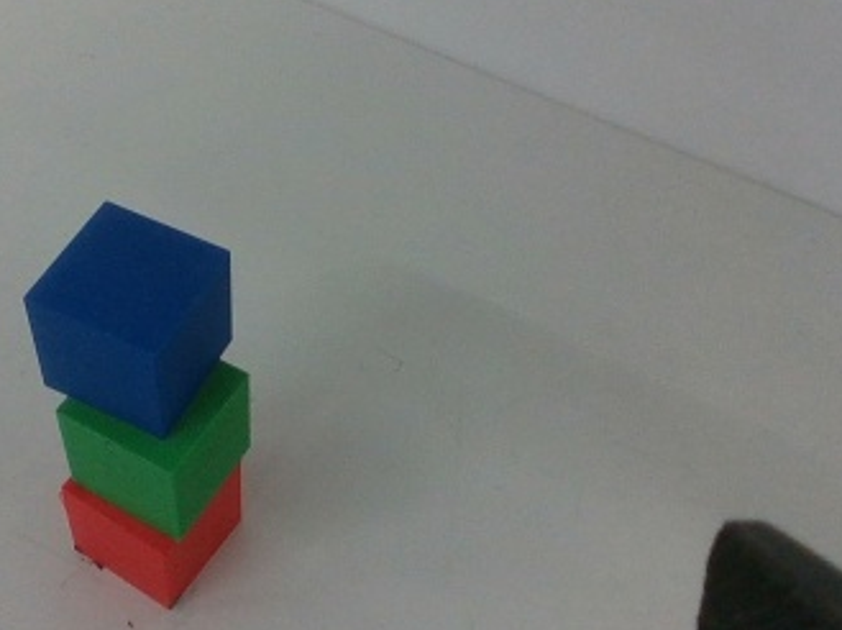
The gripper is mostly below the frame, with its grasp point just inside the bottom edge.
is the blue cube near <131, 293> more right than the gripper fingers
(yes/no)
no
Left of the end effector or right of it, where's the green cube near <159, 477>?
Hmm, left.
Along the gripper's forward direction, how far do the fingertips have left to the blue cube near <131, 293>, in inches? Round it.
About 10in, forward only.
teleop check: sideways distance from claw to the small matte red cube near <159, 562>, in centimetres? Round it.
5cm left or so.
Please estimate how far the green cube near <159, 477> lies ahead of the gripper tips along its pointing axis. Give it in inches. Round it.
10in more.
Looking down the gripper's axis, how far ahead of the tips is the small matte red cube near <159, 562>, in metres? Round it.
The small matte red cube near <159, 562>: 0.27m.
